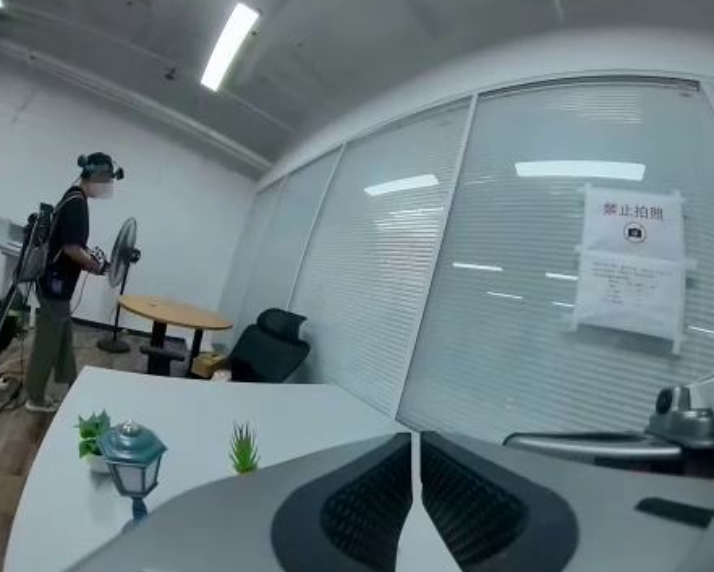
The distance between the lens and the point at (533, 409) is fifty-three centimetres.
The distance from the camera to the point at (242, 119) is three hundred twenty-two centimetres.
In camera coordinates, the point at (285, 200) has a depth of two hundred fifty-five centimetres.
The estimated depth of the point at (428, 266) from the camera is ninety-eight centimetres.
